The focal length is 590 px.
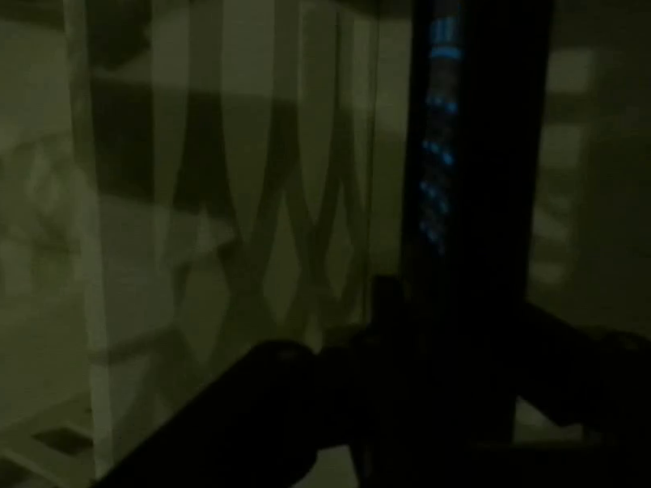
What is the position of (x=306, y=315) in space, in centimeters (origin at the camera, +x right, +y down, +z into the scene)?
(-1.1, 4.4, 36.3)

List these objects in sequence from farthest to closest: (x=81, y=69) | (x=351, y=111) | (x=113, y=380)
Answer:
(x=351, y=111)
(x=113, y=380)
(x=81, y=69)

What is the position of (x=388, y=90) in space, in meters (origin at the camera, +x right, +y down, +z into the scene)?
(0.041, -0.100, 0.384)

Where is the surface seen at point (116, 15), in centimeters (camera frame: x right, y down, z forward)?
(-7.7, -8.4, 21.8)

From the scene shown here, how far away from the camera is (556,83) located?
1.145 ft

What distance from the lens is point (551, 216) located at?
1.200ft

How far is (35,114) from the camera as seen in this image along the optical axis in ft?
1.742

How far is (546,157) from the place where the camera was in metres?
0.361

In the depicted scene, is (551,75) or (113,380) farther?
(551,75)

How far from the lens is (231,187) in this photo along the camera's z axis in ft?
0.935

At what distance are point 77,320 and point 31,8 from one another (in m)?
0.291

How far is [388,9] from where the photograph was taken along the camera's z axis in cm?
37.3

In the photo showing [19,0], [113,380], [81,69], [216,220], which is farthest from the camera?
[19,0]

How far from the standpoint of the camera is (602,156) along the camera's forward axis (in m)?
0.344

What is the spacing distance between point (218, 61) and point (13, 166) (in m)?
0.341

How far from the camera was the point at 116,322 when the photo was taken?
0.240 m

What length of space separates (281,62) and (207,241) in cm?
9.9

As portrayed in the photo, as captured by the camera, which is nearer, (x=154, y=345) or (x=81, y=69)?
(x=81, y=69)

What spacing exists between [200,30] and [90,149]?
7.2 centimetres

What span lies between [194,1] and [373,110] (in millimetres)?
167

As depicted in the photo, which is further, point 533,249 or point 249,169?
point 533,249

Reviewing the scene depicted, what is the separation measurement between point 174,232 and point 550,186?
23.1 cm

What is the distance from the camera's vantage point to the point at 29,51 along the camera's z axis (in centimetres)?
51.6
